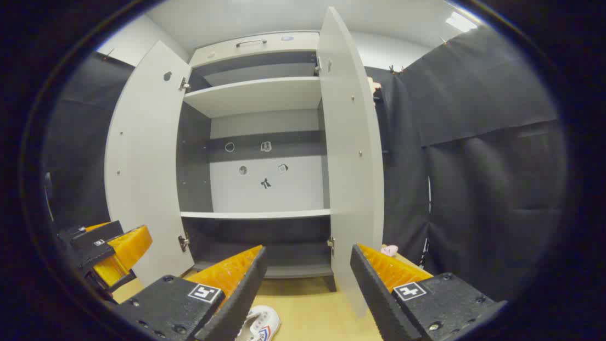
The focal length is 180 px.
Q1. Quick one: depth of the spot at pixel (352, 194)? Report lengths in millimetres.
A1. 268 mm.

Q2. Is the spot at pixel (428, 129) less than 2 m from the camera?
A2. Yes.

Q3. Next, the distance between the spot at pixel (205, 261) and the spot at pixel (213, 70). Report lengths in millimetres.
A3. 806 mm.

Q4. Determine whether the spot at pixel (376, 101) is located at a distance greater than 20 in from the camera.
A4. Yes.

